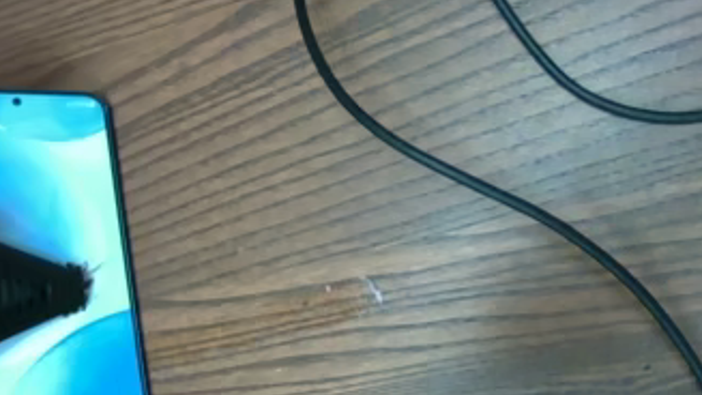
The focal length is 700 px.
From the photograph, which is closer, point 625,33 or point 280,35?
point 625,33

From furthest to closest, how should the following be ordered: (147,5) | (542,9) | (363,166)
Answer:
(147,5), (363,166), (542,9)

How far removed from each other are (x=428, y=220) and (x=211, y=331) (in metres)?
0.113

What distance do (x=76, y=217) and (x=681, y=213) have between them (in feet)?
0.859

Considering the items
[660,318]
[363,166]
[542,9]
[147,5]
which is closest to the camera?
[660,318]

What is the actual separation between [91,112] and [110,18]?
0.046m

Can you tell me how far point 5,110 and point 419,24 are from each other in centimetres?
18.8

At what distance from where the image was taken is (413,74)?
0.298 metres

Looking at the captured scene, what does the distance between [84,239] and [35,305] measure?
1.49 inches

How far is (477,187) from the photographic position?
11.26 inches

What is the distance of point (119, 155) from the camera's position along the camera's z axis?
33.9cm

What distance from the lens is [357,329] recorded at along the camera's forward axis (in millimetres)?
301

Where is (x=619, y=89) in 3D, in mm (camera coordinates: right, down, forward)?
(107, -43, 271)

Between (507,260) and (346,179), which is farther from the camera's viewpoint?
(346,179)

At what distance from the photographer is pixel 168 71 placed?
13.12 inches

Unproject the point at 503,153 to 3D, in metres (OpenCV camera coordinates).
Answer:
(0.063, -0.018, 0.285)

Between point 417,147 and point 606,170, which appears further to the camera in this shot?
point 417,147

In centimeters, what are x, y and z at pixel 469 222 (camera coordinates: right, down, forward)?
(5.0, 1.0, 28.8)

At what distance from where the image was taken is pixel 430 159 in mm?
293

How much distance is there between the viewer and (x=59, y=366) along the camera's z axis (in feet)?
1.035

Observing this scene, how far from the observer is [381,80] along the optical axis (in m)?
0.302

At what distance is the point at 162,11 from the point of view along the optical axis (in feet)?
1.101

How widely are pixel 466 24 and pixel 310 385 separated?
16.9 centimetres
